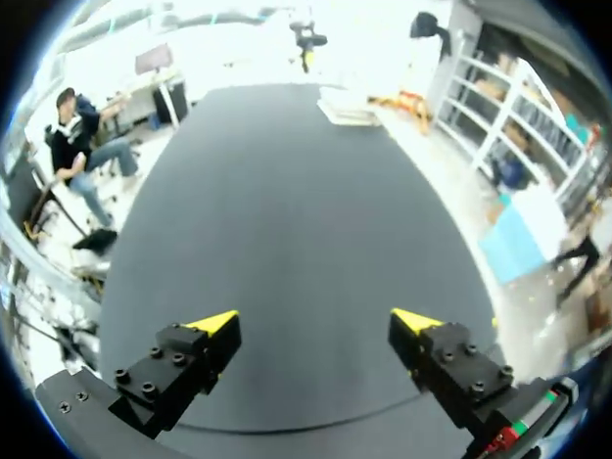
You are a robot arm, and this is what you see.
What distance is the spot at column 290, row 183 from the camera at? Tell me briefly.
The camera is 38.7 centimetres from the spot at column 290, row 183.
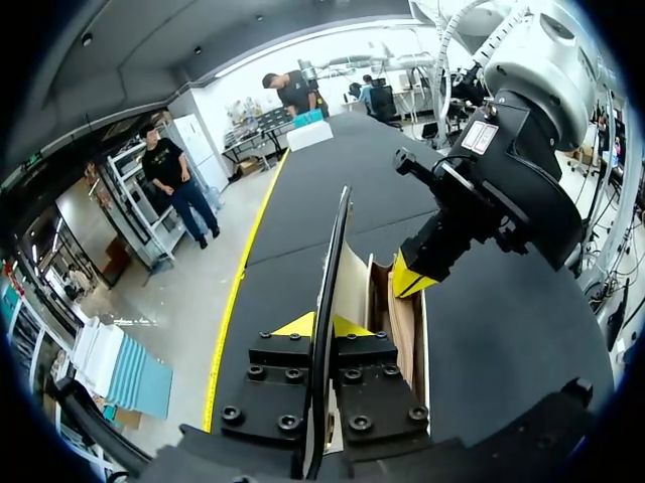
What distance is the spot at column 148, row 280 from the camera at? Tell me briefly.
The camera is 264.4 centimetres from the spot at column 148, row 280.
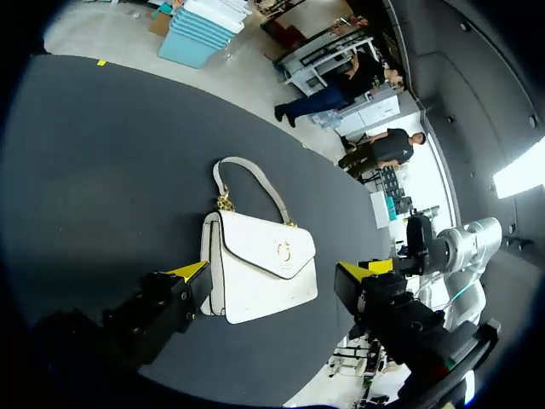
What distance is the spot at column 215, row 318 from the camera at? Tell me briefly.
The camera is 20.6 centimetres from the spot at column 215, row 318.
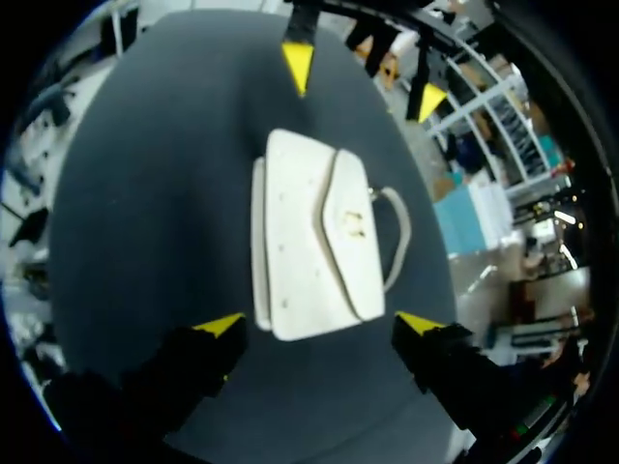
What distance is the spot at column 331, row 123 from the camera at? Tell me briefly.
The camera is 32.0 centimetres from the spot at column 331, row 123.
